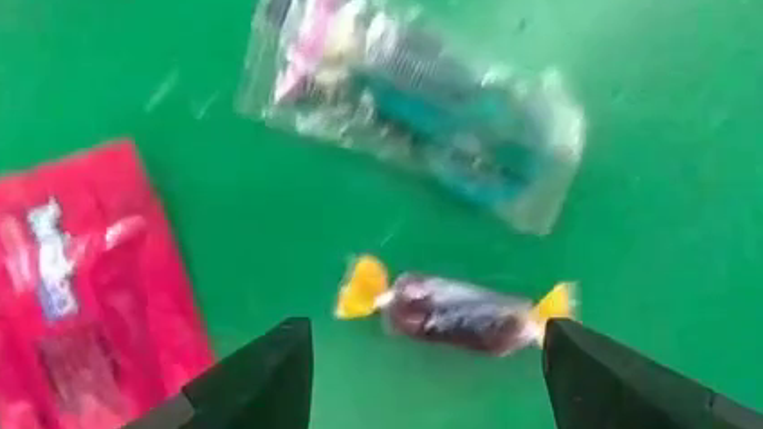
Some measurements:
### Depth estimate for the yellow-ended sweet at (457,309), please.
14.4 centimeters

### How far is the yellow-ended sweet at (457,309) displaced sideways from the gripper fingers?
Right by 0.8 centimeters

